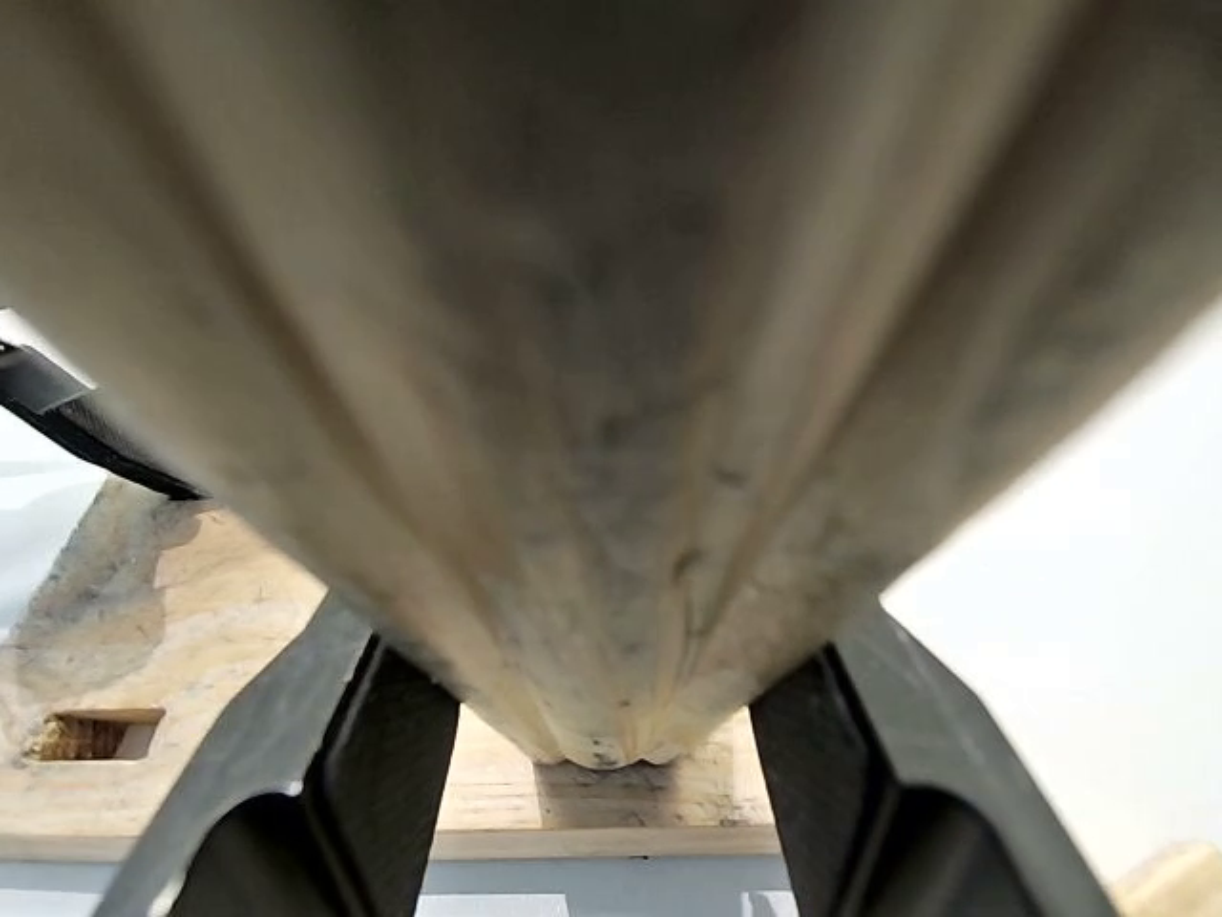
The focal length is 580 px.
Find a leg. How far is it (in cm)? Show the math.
Pixel: (611, 344)
Endpoints: (96, 383), (1127, 383)
Size in the image = 1127 − 96 = 1031 px
True size ≈ 8.1 cm
Distance = focal length × true size / size in the image = 580 × 8.1 / 1031 = 4.6 cm
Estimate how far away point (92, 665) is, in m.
0.167
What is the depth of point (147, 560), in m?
0.194
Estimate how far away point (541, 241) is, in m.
0.037
